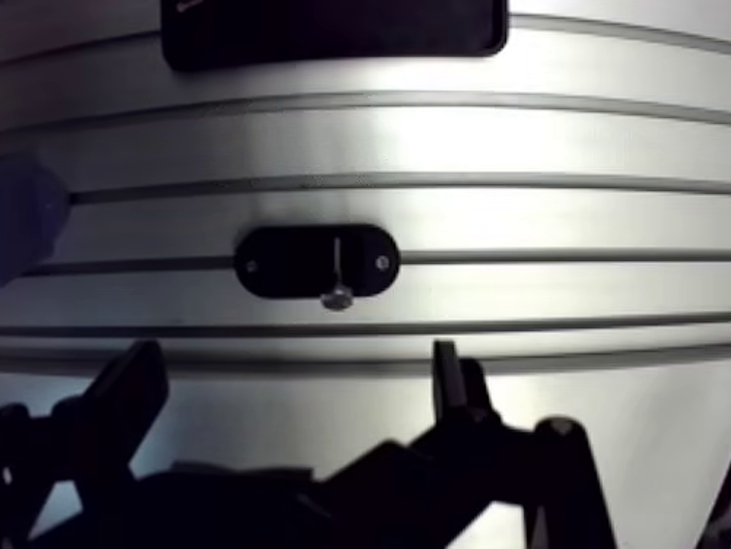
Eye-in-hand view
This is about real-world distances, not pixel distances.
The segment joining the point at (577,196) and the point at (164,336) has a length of 29.7cm.
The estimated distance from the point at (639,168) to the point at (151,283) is 33.6cm.
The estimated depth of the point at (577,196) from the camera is 33.7cm.
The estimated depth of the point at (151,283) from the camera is 36.5cm.
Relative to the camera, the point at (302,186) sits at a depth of 34.5cm.
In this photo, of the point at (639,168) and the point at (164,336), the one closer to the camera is the point at (639,168).
